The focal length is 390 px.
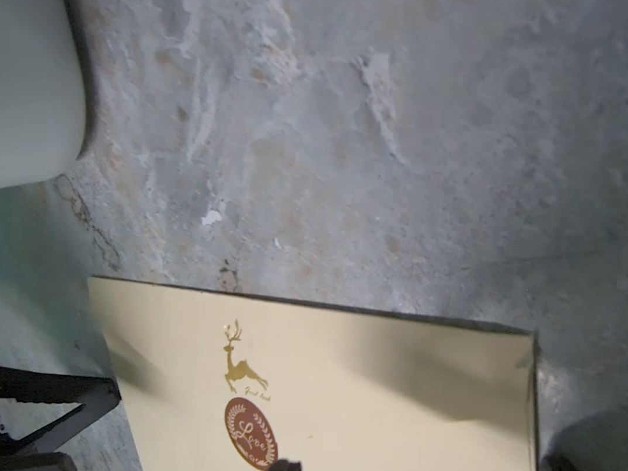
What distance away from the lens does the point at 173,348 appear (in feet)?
0.597

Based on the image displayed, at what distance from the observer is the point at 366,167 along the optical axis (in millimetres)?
98

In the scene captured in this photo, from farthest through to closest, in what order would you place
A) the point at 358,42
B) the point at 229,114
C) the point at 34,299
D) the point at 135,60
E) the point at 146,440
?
the point at 34,299 → the point at 146,440 → the point at 135,60 → the point at 229,114 → the point at 358,42

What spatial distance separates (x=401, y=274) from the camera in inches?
3.86

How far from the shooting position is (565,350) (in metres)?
0.074

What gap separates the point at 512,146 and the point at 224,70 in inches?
3.31

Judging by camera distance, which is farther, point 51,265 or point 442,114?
point 51,265

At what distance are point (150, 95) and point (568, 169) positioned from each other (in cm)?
13.1

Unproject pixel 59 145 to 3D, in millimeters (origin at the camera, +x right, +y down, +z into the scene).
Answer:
(-92, -31, 179)

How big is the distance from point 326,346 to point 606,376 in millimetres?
77

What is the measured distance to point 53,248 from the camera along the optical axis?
22.8cm

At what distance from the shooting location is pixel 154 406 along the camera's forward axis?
20.8cm

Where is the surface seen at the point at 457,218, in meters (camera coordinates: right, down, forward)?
(0.033, -0.004, 0.084)

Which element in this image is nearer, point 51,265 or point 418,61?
point 418,61

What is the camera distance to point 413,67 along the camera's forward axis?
84 mm

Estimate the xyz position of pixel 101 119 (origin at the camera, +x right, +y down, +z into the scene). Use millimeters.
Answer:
(-74, -39, 170)

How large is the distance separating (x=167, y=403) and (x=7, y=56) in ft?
0.444

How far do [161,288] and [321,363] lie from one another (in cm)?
7.9

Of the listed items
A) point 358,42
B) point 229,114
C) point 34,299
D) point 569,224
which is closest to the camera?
point 569,224

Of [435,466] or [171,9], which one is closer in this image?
[435,466]

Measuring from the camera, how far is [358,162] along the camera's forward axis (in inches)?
3.90

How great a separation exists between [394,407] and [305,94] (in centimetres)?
8.4

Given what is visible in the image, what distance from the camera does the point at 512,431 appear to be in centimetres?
8.7
